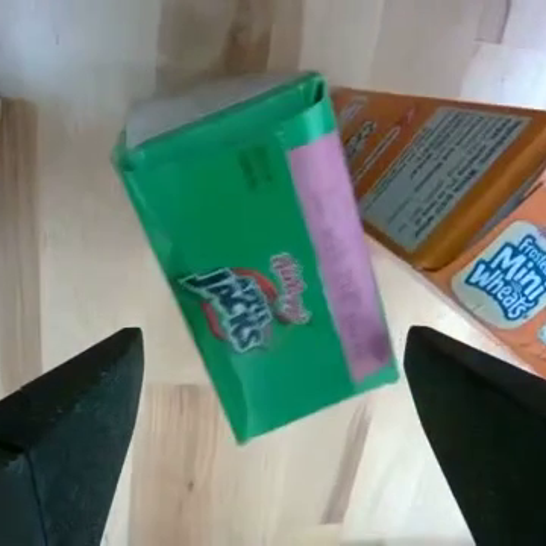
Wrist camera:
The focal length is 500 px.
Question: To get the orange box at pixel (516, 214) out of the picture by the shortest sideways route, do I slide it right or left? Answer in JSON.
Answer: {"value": "right"}

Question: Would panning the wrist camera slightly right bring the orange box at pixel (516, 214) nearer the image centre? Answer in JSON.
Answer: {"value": "yes"}

